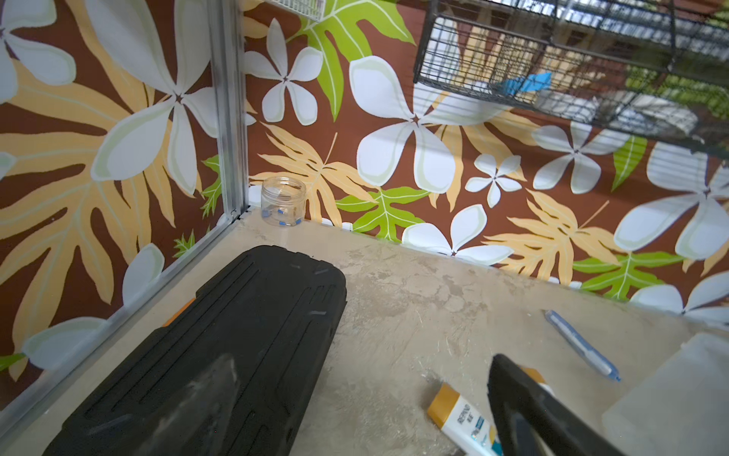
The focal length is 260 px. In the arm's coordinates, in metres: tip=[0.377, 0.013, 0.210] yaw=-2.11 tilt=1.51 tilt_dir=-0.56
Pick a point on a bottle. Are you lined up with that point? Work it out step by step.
Bottle: at (461, 414)
Spot straight below the gripper: below the picture
Offset right in the picture: about 0.140 m
Offset up in the picture: about 0.073 m
Picture right, in the arm's axes = (cos(yaw), sin(yaw)) = (cos(-2.11), sin(-2.11)) = (-0.513, -0.858)
Picture up, in the arm's axes = (-sin(yaw), cos(yaw)) = (0.858, -0.513)
Move = offset right * picture right + offset up * picture up = 0.140 * (-0.513, -0.858) + 0.073 * (0.858, -0.513) = (-0.009, -0.158) m
Target = tip + move = (0.377, 0.013) + (-0.009, -0.158) = (0.368, -0.145) m
Distance to move = sqrt((-0.009)^2 + (-0.158)^2) = 0.158 m
Lined up (within 0.02 m)? 0.158 >= 0.02, so no
